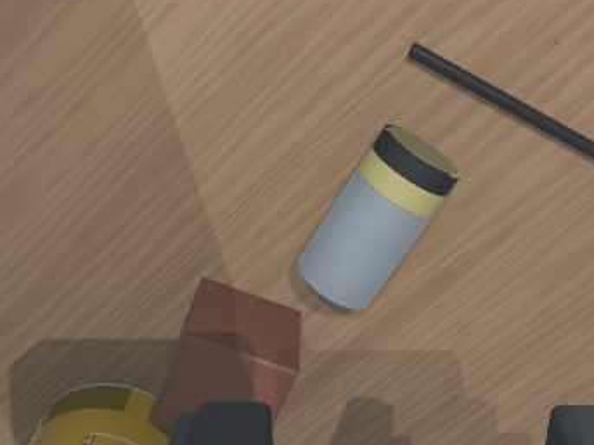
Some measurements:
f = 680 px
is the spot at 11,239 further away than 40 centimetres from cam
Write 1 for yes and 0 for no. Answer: 0
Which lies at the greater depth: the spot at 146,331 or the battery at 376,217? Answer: the spot at 146,331
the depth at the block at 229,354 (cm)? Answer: 19.8 centimetres
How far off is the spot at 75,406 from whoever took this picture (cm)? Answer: 23.2 centimetres
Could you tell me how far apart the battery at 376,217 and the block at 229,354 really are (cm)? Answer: 5.8 centimetres
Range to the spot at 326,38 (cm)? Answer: 19.4 centimetres
